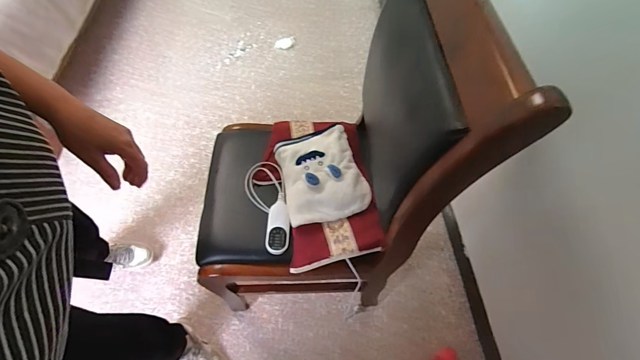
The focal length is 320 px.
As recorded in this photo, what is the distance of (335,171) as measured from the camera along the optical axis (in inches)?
28.56

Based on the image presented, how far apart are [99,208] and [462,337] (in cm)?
137.0

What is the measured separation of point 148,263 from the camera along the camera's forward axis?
3.655 ft

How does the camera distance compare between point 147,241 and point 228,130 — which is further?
point 147,241

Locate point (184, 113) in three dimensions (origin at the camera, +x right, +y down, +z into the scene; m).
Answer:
(-0.622, -0.307, 1.485)

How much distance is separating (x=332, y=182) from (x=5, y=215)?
21.74 inches

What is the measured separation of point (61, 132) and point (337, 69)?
53.66 inches

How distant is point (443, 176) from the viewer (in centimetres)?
41.3

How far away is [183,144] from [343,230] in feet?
3.219

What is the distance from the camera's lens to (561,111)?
29.2cm

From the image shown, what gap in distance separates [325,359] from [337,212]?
0.556 meters

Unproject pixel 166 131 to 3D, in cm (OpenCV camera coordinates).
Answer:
(-67.9, -21.4, 143.1)

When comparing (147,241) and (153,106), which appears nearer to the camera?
(147,241)

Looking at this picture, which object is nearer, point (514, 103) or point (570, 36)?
point (514, 103)

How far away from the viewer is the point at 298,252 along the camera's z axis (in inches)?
27.22

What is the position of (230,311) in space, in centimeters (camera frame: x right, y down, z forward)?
(-29.2, 42.7, 105.6)

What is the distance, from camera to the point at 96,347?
677 millimetres

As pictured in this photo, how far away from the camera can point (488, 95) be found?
1.197ft

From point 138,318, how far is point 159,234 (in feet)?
1.459

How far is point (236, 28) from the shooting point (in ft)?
5.557

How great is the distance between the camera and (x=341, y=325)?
1.032m

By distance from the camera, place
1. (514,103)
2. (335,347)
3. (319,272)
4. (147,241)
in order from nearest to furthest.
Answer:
(514,103)
(319,272)
(335,347)
(147,241)

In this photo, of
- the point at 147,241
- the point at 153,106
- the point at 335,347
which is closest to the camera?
the point at 335,347
